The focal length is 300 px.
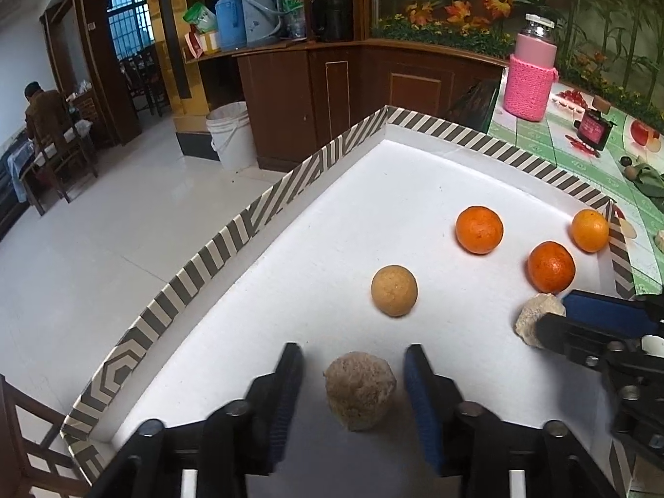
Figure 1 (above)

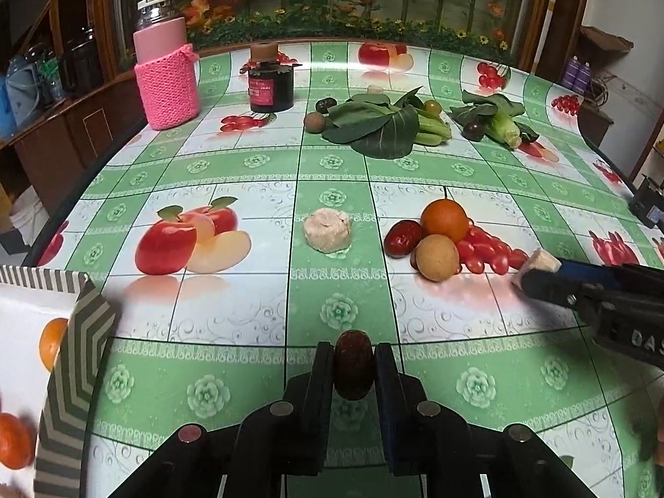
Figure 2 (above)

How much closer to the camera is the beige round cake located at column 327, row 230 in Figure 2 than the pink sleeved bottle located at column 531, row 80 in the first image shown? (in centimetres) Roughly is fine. 15 cm
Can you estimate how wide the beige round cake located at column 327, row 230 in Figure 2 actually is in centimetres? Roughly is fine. 3 cm
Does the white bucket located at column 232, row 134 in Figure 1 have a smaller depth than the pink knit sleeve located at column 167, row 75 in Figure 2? No
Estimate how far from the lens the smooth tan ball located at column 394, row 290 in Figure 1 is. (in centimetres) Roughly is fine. 14 cm
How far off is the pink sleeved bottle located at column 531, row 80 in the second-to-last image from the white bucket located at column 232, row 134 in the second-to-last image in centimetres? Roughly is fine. 158 cm
